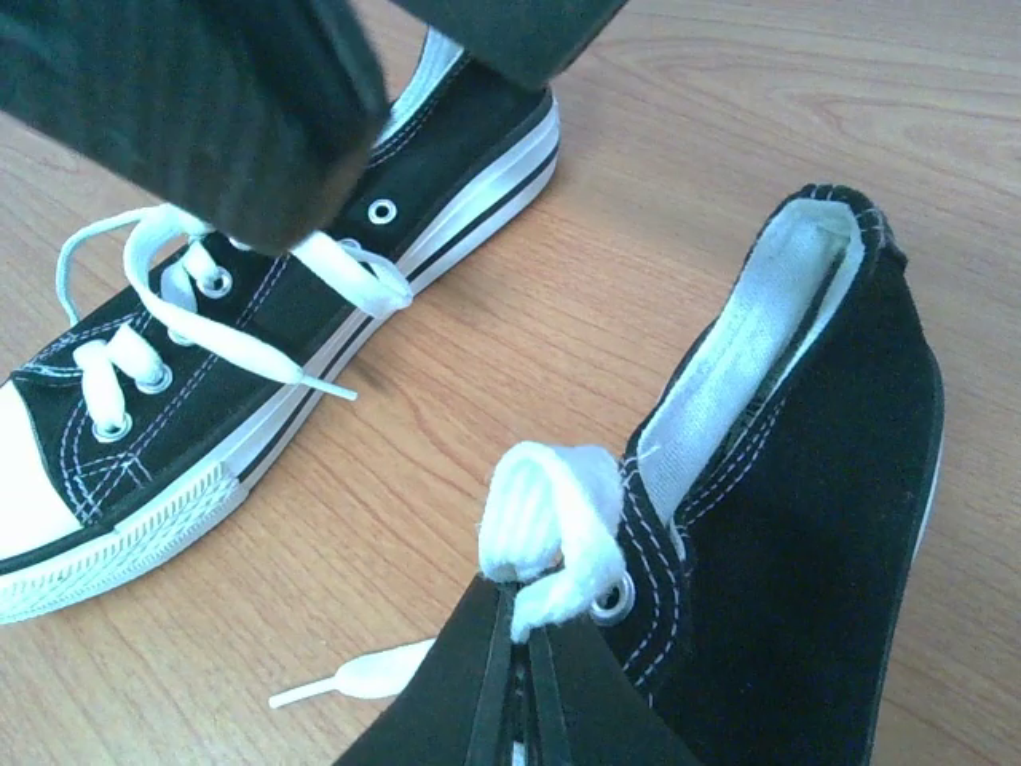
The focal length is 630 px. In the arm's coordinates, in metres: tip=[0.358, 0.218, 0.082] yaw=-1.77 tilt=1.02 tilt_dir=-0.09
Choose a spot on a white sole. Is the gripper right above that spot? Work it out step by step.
White sole: pixel (203, 495)
Where the gripper would land: (518, 603)
Offset right in the picture: about -0.103 m
Offset up in the picture: about 0.044 m
Picture right, in the arm's axes = (cos(yaw), sin(yaw)) = (cos(-1.77), sin(-1.77)) = (-0.198, -0.980)
Picture up, in the arm's axes = (-sin(yaw), cos(yaw)) = (0.980, -0.198)
Move = offset right * picture right + offset up * picture up = -0.103 * (-0.198, -0.980) + 0.044 * (0.980, -0.198) = (0.064, 0.092) m
Target = tip + move = (0.358, 0.218) + (0.064, 0.092) = (0.422, 0.310) m
Length of the move = sqrt(0.064^2 + 0.092^2) = 0.112 m
Lined up (within 0.02 m)? 0.112 >= 0.02, so no
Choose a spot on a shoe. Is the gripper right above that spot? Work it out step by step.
Shoe: pixel (147, 422)
Where the gripper would land: (518, 603)
Offset right in the picture: about -0.112 m
Offset up in the picture: about 0.058 m
Picture right, in the arm's axes = (cos(yaw), sin(yaw)) = (cos(-1.77), sin(-1.77)) = (-0.198, -0.980)
Picture up, in the arm's axes = (-sin(yaw), cos(yaw)) = (0.980, -0.198)
Move = offset right * picture right + offset up * picture up = -0.112 * (-0.198, -0.980) + 0.058 * (0.980, -0.198) = (0.079, 0.098) m
Target = tip + move = (0.358, 0.218) + (0.079, 0.098) = (0.437, 0.316) m
Length of the move = sqrt(0.079^2 + 0.098^2) = 0.126 m
Lined up (within 0.02 m)? 0.126 >= 0.02, so no
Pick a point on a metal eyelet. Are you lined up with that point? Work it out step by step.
Metal eyelet: pixel (101, 434)
Where the gripper would land: (518, 603)
Offset right in the picture: about -0.122 m
Offset up in the picture: about 0.053 m
Picture right, in the arm's axes = (cos(yaw), sin(yaw)) = (cos(-1.77), sin(-1.77)) = (-0.198, -0.980)
Picture up, in the arm's axes = (-sin(yaw), cos(yaw)) = (0.980, -0.198)
Move = offset right * picture right + offset up * picture up = -0.122 * (-0.198, -0.980) + 0.053 * (0.980, -0.198) = (0.076, 0.109) m
Target = tip + move = (0.358, 0.218) + (0.076, 0.109) = (0.434, 0.327) m
Length of the move = sqrt(0.076^2 + 0.109^2) = 0.133 m
Lined up (within 0.02 m)? 0.133 >= 0.02, so no
